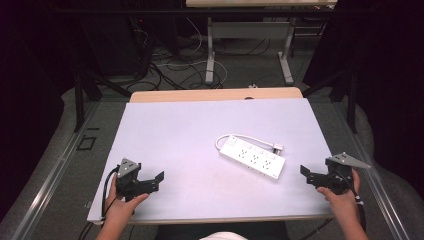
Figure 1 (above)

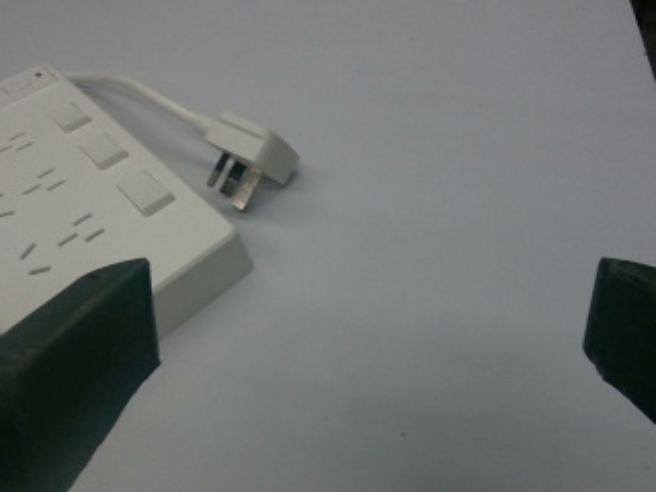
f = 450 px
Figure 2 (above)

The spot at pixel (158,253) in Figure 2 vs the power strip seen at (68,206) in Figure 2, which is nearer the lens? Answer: the spot at pixel (158,253) in Figure 2
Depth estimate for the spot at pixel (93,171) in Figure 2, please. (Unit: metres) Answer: 0.212 m
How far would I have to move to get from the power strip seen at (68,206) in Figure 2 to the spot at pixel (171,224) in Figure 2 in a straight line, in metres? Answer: 0.055 m
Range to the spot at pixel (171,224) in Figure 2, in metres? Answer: 0.181 m
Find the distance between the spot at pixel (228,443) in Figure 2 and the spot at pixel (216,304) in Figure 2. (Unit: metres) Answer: 0.057 m
